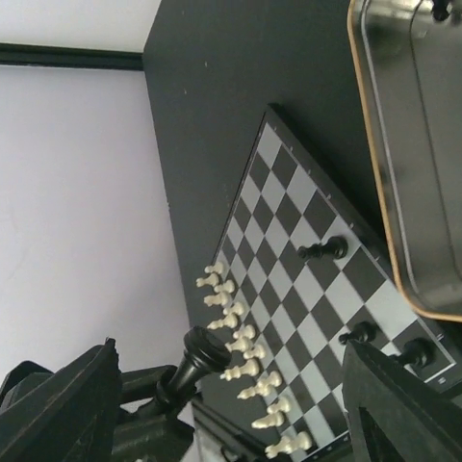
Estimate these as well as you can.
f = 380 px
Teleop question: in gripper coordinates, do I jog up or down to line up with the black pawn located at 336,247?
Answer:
For pointing at the black pawn located at 336,247, the required vertical shift in the tool frame is down.
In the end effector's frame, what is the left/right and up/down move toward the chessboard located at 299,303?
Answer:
Move the gripper 6.8 centimeters right and 14.5 centimeters down.
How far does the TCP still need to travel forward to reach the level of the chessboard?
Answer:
Around 22.1 centimeters forward.
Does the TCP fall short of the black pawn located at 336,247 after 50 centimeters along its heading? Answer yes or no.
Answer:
no
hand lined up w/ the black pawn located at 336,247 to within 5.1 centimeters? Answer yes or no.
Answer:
no
